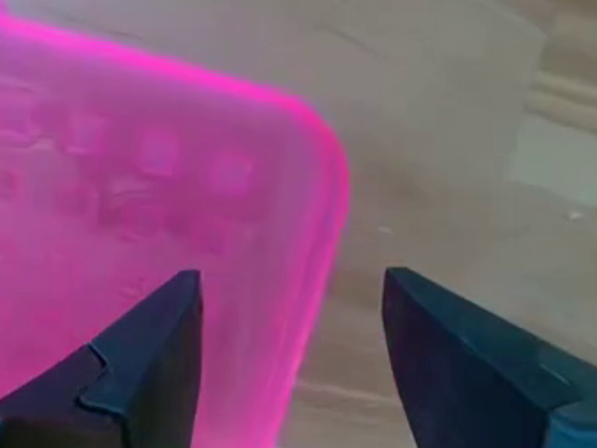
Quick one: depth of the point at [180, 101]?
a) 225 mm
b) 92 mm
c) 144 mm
c) 144 mm

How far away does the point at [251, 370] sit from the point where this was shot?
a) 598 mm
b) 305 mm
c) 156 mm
c) 156 mm

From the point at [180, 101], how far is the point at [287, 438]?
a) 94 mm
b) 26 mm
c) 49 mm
a) 94 mm

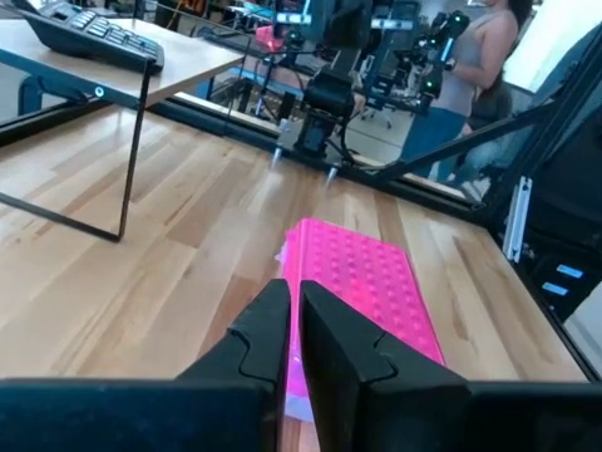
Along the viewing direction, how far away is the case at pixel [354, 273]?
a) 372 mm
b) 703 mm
a) 372 mm

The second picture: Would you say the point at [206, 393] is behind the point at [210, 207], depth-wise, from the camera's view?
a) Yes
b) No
b) No

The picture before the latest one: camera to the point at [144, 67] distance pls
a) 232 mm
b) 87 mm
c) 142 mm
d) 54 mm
c) 142 mm

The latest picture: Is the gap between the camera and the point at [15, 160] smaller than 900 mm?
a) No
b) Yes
b) Yes

